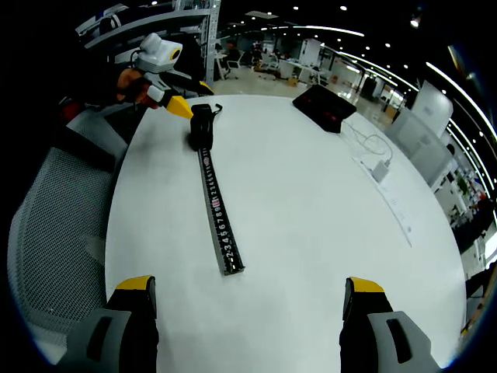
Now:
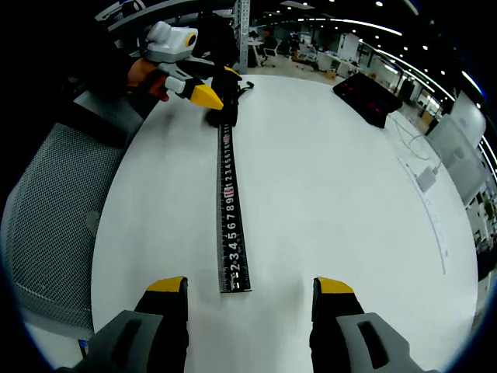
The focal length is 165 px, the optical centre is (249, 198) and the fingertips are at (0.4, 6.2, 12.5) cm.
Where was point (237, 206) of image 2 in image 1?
[224, 214]
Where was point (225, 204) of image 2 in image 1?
[215, 212]
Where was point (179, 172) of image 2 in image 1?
[172, 189]
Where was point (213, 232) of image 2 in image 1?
[209, 239]
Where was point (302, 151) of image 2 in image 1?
[268, 163]
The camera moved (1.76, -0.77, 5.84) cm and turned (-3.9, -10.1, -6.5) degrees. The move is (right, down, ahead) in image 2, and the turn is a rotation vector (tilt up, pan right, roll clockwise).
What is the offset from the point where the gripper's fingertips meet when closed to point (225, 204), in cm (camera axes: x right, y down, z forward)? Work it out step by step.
Match in image 1: (215, 212)
Lens distortion: small
With the camera's turn undone = (215, 212) rotated by (3.9, 10.1, 6.5) degrees = (244, 198)
Parallax in x = 244 - 225 = 19 px
Pixels from centre = 244 - 249 = -5 px
Depth = (focal length * move right - pixels from centre * move ahead) / parallax = (165 * 1.76 - (-5) * 5.84) / 19 = (290.4 - (-29.2)) / 19 = 319.6 / 19 = 16.8 cm
Right of the camera = (x - centre x) * depth / focal length = (225 - 249) * 16.8 / 165 = -2.4 cm
Down from the camera = (y - centre y) * depth / focal length = (204 - 198) * 16.8 / 165 = 0.6 cm
From the fingertips = (right, down, depth) - fingertips = (-2.4, 0.6, 16.8) - (0.4, 6.2, 12.5) = (-2.8, -5.6, 4.3) cm
Between the fingers? no
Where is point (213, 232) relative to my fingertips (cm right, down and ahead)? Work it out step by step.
Match in image 1: (209, 239)
Lens distortion: small
With the camera's turn undone = (209, 239) rotated by (3.9, 10.1, 6.5) degrees = (236, 223)
Parallax in x = 236 - 213 = 23 px
Pixels from centre = 236 - 249 = -13 px
Depth = (focal length * move right - pixels from centre * move ahead) / parallax = (165 * 1.76 - (-13) * 5.84) / 23 = (290.4 - (-75.92)) / 23 = 366.32 / 23 = 15.9 cm
Right of the camera ≈ -3.6 cm
Down from the camera ≈ 3.4 cm
From the fingertips = (right, down, depth) - fingertips = (-3.6, 3.4, 15.9) - (0.4, 6.2, 12.5) = (-4.0, -2.8, 3.4) cm
Between the fingers? no
